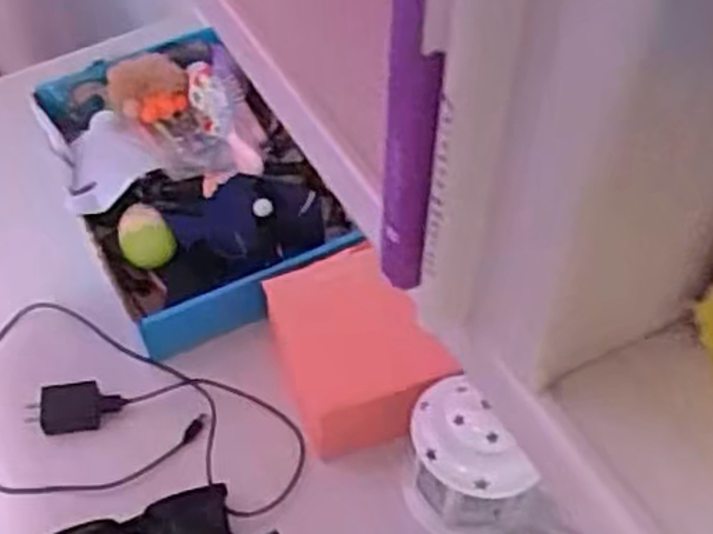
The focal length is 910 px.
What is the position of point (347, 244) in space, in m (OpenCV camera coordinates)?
(-0.009, -0.018, 0.729)

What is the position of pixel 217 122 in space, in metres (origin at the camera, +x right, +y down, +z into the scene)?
(-0.127, -0.132, 0.816)

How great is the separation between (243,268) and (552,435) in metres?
0.578

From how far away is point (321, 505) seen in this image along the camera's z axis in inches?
26.72

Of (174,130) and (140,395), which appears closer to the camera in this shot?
(140,395)

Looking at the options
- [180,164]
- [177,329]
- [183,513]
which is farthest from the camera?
[180,164]

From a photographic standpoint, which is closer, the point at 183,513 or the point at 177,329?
the point at 183,513

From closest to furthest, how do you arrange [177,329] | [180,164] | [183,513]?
[183,513] → [177,329] → [180,164]

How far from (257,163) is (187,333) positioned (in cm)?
17.3

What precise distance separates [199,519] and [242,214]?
0.257 metres

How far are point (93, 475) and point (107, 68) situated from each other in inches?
14.78

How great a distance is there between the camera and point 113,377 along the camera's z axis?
719 millimetres

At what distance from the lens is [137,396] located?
713mm

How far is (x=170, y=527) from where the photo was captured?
65.5cm

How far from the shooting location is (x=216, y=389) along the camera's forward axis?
0.713m

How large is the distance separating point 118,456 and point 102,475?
18 millimetres

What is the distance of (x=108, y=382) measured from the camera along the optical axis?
28.21 inches

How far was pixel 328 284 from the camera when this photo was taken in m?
0.697

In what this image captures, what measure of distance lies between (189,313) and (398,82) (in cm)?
58.6

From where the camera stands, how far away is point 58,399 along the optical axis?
707mm

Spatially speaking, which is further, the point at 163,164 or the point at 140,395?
the point at 163,164

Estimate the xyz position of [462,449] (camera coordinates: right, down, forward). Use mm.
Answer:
(63, 113, 607)

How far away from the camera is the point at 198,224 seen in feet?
2.550
